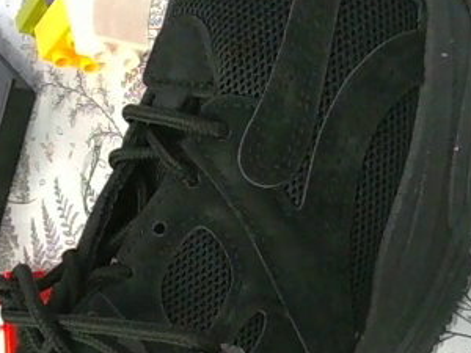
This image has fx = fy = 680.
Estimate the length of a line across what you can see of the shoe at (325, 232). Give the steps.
Actual size ≈ 10.6 cm
Edge pixels: (127, 134), (457, 298)
Apparent size = √((457 − 127)² + (298 − 134)²) = 369 px
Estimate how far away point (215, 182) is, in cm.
17.9
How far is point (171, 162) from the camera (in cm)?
18.4
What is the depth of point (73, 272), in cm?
18.8
